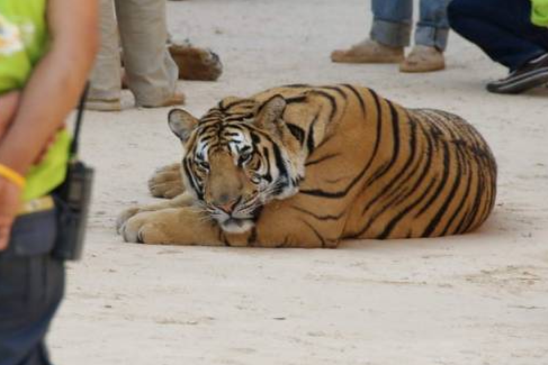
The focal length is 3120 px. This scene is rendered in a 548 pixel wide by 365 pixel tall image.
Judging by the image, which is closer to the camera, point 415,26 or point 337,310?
point 337,310

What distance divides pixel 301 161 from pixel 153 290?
80.4 inches

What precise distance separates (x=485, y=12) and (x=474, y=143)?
6237 mm

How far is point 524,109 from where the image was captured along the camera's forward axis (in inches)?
747

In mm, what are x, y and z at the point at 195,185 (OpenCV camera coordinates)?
(-306, 13, 12107)

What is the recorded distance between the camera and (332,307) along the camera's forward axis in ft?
32.5

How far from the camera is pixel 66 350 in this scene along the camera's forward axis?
824 centimetres

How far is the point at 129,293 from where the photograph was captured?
989 cm

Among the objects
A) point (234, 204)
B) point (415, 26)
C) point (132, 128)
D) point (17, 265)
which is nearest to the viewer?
point (17, 265)

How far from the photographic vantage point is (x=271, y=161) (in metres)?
11.9

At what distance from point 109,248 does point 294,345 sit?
2924mm

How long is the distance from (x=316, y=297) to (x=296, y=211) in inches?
72.4

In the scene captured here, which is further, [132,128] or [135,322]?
[132,128]

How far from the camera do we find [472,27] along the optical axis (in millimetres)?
19966

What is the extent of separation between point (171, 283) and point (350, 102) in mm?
2212

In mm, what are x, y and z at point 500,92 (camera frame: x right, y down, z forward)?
(1453, -578, 20030)

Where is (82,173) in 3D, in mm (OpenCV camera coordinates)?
(-289, -14, 4705)

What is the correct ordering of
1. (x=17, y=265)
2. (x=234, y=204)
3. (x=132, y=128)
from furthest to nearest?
1. (x=132, y=128)
2. (x=234, y=204)
3. (x=17, y=265)

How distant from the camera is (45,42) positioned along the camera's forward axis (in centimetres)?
475

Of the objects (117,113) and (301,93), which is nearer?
(301,93)

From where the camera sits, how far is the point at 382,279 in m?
11.0

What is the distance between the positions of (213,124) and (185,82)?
8.36 m

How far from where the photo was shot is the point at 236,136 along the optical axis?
11.9 meters
